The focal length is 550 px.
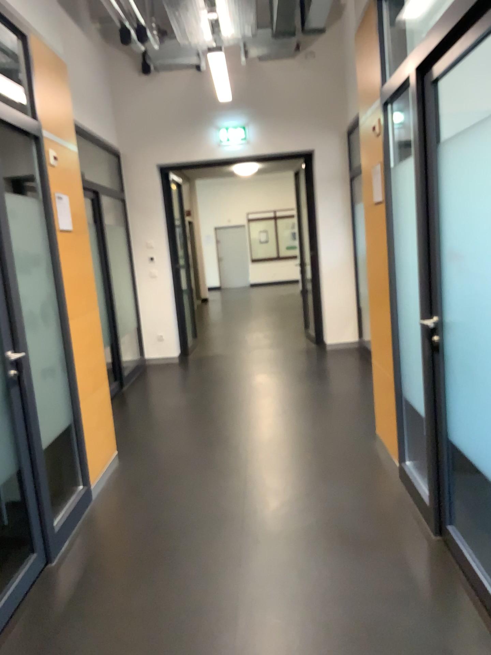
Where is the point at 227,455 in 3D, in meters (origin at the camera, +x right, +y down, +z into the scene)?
(-0.13, 0.88, 3.74)

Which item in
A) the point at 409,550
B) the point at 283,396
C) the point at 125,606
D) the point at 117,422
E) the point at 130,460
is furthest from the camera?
the point at 283,396

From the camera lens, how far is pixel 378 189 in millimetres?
3016

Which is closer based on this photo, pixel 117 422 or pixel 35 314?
pixel 35 314

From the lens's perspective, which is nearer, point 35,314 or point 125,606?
point 125,606

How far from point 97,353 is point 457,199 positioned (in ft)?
7.93

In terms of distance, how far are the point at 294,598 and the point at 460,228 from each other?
1585mm

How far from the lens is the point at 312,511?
2871 millimetres

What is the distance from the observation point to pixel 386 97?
2711 mm

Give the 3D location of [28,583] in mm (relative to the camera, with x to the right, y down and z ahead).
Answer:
(-952, 1123, 2400)

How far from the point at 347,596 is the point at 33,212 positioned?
7.61 feet

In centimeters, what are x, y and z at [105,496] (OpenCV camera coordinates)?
(-85, 102, 329)

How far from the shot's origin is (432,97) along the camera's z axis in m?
2.24

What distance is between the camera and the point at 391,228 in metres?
3.12

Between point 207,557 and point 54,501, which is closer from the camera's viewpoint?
point 207,557

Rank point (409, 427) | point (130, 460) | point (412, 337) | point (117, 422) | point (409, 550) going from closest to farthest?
point (409, 550)
point (412, 337)
point (409, 427)
point (130, 460)
point (117, 422)

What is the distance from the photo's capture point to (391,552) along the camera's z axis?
2441 mm

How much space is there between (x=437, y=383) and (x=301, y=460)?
1.42 metres

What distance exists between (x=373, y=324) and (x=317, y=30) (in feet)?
8.48

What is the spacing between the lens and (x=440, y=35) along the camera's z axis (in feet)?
6.48

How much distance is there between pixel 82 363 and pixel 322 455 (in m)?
1.64

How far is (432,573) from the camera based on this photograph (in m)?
2.27

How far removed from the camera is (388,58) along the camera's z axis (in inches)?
112
